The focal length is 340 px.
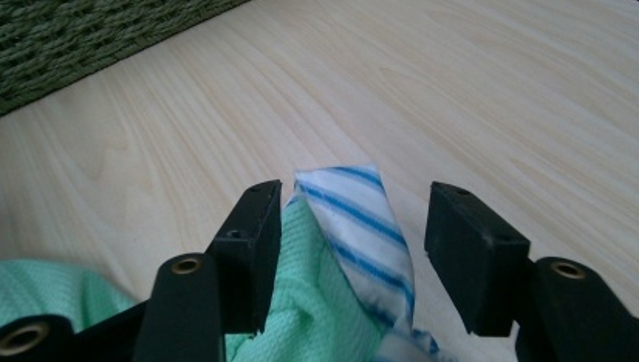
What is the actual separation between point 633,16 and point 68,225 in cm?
38.2

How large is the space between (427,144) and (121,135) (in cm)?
18.8

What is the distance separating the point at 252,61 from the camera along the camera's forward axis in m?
0.238

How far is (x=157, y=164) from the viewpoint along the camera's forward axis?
19.8 cm

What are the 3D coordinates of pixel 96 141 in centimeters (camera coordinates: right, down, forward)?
(-14.1, -2.5, 21.2)

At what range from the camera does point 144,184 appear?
0.630 ft

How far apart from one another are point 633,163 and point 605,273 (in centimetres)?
6.7

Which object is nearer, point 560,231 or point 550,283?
point 550,283

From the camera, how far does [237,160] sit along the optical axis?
19.5cm

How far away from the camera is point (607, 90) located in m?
0.199

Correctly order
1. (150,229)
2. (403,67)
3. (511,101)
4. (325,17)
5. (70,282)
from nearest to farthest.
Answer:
(70,282) → (150,229) → (511,101) → (403,67) → (325,17)

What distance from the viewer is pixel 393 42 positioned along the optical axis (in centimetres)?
23.6

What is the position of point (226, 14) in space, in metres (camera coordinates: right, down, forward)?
(-0.075, -0.134, 0.271)

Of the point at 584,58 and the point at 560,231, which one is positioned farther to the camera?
the point at 584,58

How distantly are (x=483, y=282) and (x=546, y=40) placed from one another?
22.7 cm

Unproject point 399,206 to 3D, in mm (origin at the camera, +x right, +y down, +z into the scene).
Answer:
(41, 13, 172)

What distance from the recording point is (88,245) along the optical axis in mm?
176

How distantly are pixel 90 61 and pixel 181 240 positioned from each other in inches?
6.41

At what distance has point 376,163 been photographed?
0.610 ft

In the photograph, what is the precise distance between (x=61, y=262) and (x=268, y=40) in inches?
7.48

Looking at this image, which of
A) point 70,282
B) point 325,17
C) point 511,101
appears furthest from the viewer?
point 325,17

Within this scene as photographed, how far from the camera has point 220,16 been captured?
271 mm

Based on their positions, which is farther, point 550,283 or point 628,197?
point 628,197
